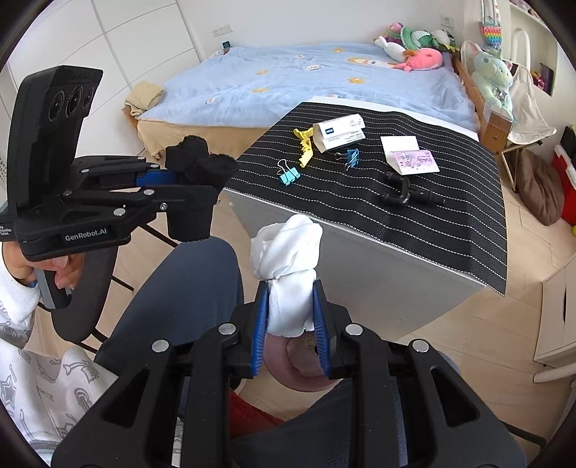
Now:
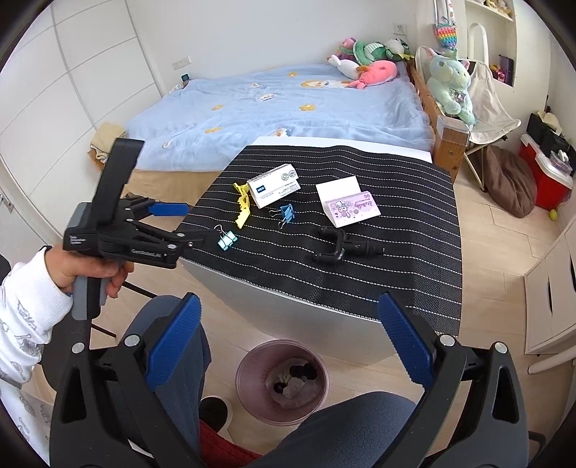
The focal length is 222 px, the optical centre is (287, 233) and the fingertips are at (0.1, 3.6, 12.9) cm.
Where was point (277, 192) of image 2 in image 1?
[343, 138]
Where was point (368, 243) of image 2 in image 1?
[430, 193]
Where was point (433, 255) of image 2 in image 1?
[484, 217]
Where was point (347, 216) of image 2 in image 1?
[411, 167]
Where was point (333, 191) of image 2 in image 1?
[396, 145]
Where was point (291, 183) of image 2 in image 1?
[357, 132]
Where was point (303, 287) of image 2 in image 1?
[370, 225]
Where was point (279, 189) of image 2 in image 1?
[346, 134]
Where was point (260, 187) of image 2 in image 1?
[329, 129]
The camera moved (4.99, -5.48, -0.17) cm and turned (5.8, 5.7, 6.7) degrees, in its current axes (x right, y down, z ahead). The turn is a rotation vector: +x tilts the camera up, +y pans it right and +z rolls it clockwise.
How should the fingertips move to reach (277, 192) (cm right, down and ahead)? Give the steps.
Match in image 1: (343, 138)
Lens distortion: too large to triangulate
Depth ≈ 30.3 cm
Right of the camera = (x - centre x) * depth / focal length = (277 - 287) * 30.3 / 222 = -1.4 cm
Down from the camera = (y - centre y) * depth / focal length = (192 - 233) * 30.3 / 222 = -5.6 cm
From the fingertips = (right, down, depth) - fingertips = (-1.4, -5.6, 30.3) - (0.1, 3.6, 12.9) = (-1.5, -9.2, 17.4) cm
Would closing now pinch that exact spot? no
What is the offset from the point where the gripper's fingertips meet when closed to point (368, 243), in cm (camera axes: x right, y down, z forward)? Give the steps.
Match in image 1: (430, 193)
Lens distortion: too large to triangulate
Depth ≈ 24.3 cm
Right of the camera ≈ 9.3 cm
Down from the camera ≈ 1.2 cm
From the fingertips = (right, down, depth) - fingertips = (9.3, 1.2, 24.3) - (0.1, 3.6, 12.9) = (9.2, -2.4, 11.4) cm
Would closing now pinch that exact spot? no
